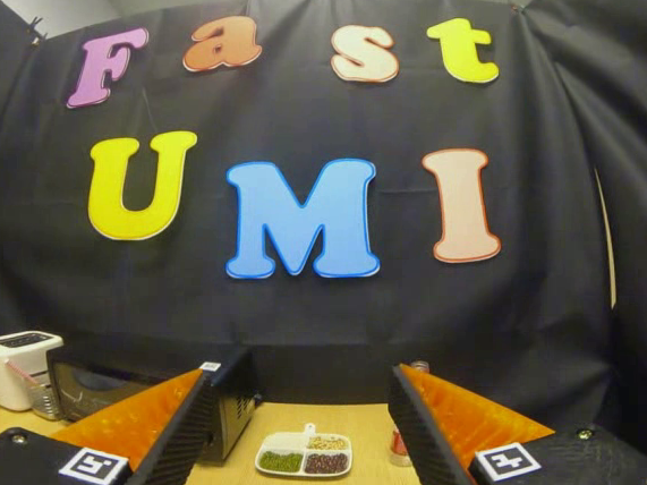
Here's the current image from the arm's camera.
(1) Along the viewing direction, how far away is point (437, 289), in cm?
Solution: around 74.6 cm
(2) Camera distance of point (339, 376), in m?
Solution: around 0.726 m
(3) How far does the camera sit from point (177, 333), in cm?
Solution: around 73.6 cm
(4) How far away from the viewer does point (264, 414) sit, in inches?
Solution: around 26.6 in
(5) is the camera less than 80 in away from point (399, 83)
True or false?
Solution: true
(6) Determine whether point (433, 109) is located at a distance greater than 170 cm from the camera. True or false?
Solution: false
